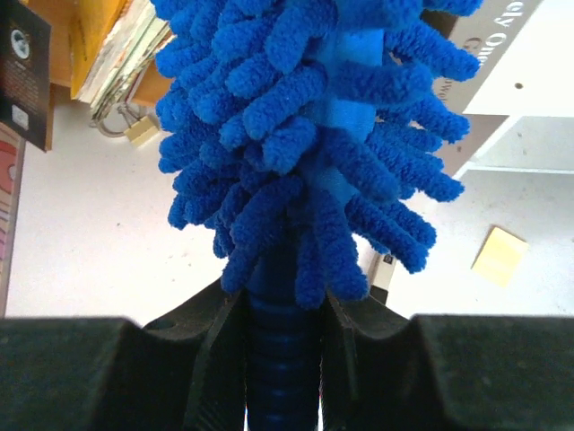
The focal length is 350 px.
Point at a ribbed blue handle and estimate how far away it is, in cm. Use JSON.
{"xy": [283, 343], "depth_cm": 9.7}
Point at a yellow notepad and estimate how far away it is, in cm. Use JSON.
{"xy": [503, 250], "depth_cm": 52.5}
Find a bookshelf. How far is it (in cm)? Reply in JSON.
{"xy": [56, 13], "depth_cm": 51.8}
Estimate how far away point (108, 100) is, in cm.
46.9
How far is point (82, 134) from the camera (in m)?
0.647
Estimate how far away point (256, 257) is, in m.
0.090
